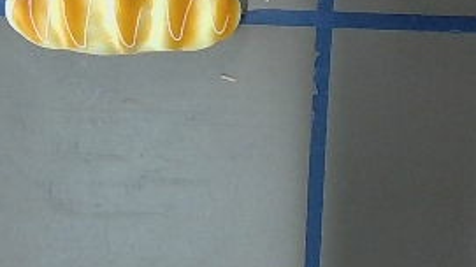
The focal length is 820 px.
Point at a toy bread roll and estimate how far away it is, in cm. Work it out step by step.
Pixel: (123, 4)
Opposite edges: (6, 1), (239, 1)
Span in pixels = 239 - 6 = 233 px
Real span ~ 13.9 cm
Depth = focal length * real span / span in pixels = 820 * 13.9 / 233 = 48.9 cm
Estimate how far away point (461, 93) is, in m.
0.517
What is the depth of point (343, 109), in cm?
52.0
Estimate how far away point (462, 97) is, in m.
0.518
